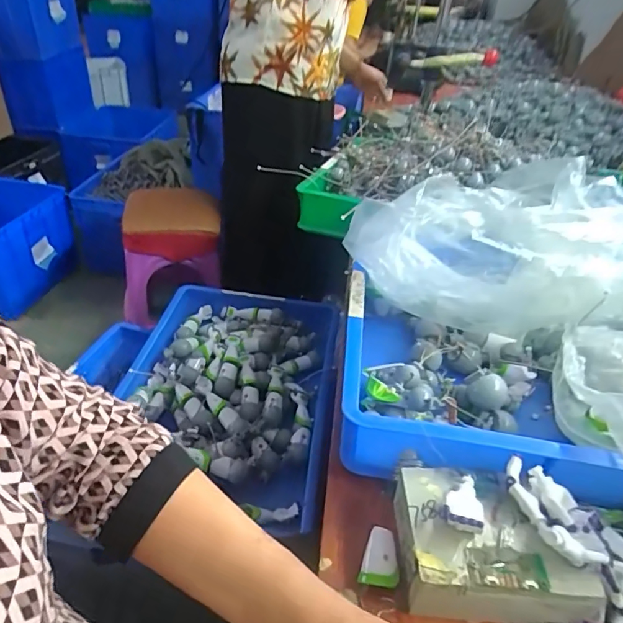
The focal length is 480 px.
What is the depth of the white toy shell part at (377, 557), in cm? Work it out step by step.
Endpoints: (377, 525), (377, 587)
Actual size ≈ 4.8 cm
Apparent size = 587 − 525 = 62 px
Depth = focal length × actual size / apparent size = 480 × 4.8 / 62 = 37.2 cm
